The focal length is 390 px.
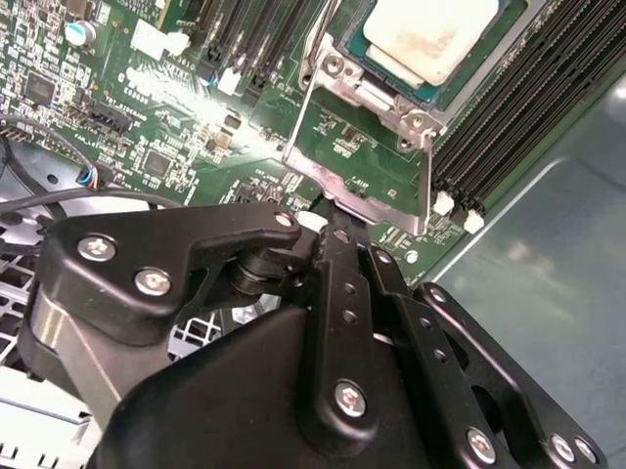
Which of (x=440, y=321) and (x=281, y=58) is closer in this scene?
(x=440, y=321)

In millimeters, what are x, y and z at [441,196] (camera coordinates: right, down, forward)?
(64, -18, 189)

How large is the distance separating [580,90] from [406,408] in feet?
0.570

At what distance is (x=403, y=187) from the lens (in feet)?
0.663

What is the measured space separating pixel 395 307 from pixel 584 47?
0.153 m

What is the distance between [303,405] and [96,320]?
0.124ft

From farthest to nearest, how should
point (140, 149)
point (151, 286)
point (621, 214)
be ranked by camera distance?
point (140, 149)
point (621, 214)
point (151, 286)

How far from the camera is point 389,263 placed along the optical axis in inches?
5.01

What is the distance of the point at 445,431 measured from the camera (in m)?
0.066

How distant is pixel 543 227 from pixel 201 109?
16.6 centimetres

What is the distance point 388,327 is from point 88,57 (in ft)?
0.553

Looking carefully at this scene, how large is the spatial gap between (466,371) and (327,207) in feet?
0.248

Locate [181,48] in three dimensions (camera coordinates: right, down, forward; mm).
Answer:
(-50, -71, 149)

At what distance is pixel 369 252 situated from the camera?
128mm

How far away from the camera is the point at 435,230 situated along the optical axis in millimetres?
217

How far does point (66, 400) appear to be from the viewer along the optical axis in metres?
0.173

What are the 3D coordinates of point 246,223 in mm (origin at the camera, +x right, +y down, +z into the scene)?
(-17, -3, 103)

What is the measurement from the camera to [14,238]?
0.709 ft

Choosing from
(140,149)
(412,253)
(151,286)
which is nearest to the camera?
(151,286)

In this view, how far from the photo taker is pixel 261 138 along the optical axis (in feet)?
0.615

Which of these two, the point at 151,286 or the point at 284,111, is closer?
the point at 151,286

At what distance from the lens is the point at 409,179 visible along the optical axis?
200mm

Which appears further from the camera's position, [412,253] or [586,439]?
[412,253]
